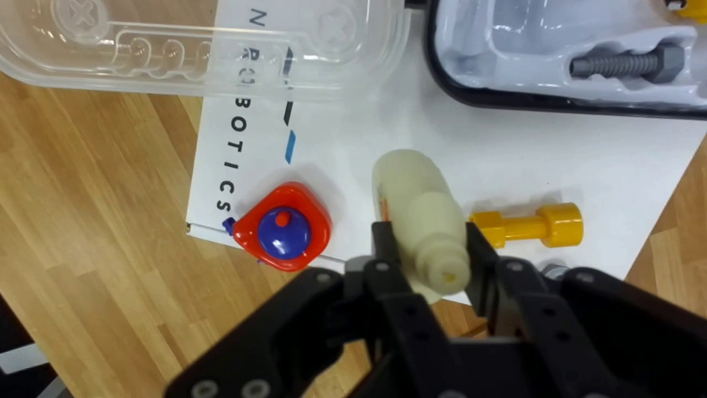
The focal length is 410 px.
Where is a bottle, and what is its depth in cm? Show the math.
Position in the image: (413, 200)
Endpoints: (395, 236), (458, 205)
Apparent size = sqrt((458 - 395)**2 + (236 - 205)**2) = 70 px
True size ~ 2.7 cm
Distance = focal length * true size / apparent size = 410 * 2.7 / 70 = 15.8 cm
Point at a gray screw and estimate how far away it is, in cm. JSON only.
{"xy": [656, 65], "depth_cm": 20.2}
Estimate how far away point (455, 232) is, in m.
0.149
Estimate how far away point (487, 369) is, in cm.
8.7
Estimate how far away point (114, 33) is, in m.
0.239
